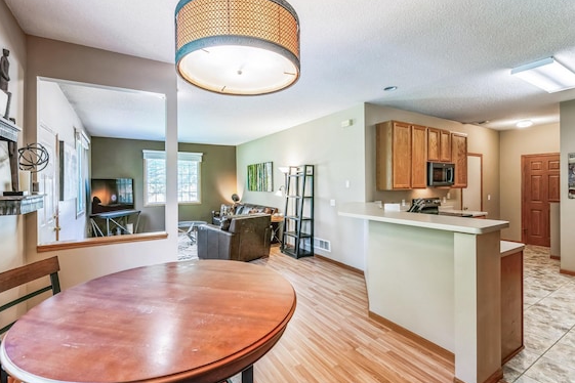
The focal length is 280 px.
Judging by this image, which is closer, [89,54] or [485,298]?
[485,298]

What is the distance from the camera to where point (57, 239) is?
3.17 metres

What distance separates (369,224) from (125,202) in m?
6.51

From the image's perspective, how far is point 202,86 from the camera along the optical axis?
1340mm

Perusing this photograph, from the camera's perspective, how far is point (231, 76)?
4.33 feet

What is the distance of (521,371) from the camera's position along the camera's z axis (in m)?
2.13

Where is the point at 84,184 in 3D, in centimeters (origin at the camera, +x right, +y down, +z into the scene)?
(-420, -15, 561)

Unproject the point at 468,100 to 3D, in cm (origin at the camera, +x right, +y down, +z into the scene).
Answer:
(269, -136, 410)

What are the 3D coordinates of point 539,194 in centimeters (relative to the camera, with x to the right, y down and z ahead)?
(531, 4, 594)

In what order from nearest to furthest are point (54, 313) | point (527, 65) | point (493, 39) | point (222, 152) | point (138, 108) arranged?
point (54, 313)
point (493, 39)
point (527, 65)
point (138, 108)
point (222, 152)

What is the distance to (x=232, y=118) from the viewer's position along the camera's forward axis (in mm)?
5122

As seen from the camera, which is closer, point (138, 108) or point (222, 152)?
point (138, 108)

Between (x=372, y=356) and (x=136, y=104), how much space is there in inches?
177

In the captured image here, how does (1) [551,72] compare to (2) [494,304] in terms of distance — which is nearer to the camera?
(2) [494,304]

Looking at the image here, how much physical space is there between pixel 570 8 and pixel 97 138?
27.7ft

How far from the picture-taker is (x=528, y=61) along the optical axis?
2.80 meters

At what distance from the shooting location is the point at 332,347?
2413 millimetres

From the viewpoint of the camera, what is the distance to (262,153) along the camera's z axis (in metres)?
7.23

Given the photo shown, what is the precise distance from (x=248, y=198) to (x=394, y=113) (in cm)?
484

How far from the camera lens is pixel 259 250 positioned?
5085 mm

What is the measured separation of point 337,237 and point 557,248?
398 centimetres

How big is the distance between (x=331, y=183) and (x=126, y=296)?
395 centimetres

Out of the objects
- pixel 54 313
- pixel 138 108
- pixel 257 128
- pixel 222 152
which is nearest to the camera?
pixel 54 313
